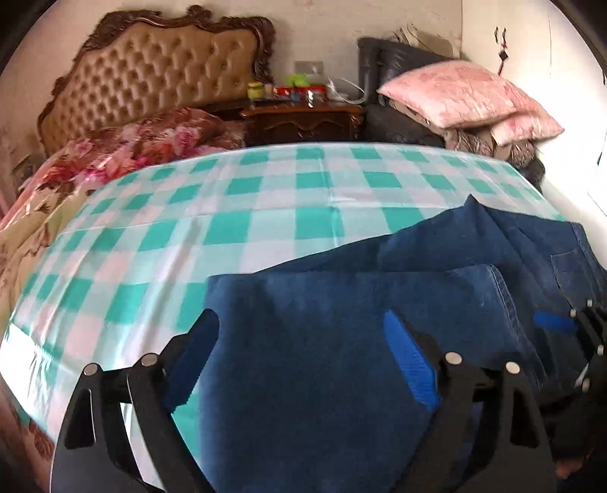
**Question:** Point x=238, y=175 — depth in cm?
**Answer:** about 38.9 cm

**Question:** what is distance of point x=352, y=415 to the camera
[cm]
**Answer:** about 12.4 cm

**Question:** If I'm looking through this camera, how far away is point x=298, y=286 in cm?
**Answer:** about 19.3 cm

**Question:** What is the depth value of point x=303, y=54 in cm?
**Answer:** about 103.8 cm

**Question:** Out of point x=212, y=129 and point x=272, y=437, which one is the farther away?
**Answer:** point x=212, y=129

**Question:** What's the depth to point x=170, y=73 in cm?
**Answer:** about 93.1 cm

